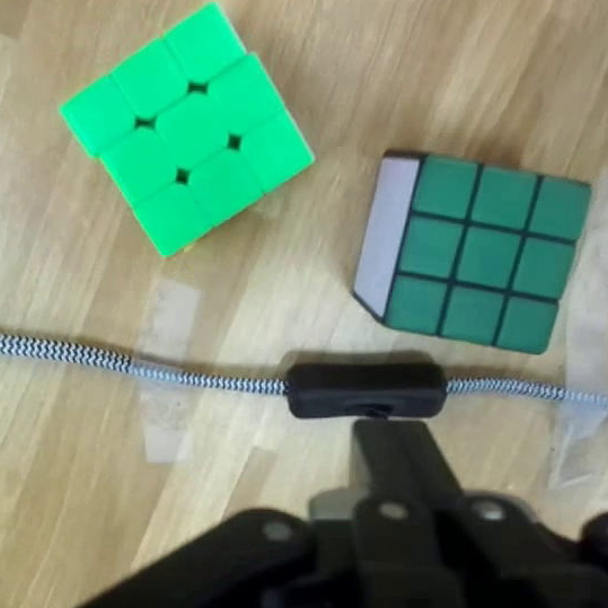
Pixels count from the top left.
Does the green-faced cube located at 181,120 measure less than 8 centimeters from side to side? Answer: yes
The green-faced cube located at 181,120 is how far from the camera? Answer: Around 24.3 centimeters.
